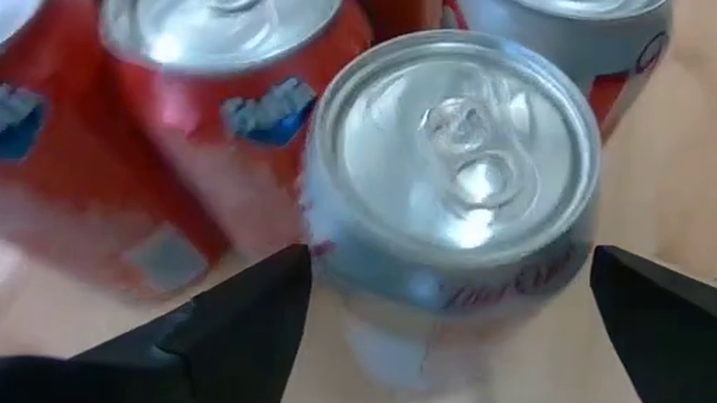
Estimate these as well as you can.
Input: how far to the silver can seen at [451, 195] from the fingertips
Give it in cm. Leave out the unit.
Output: 3.0
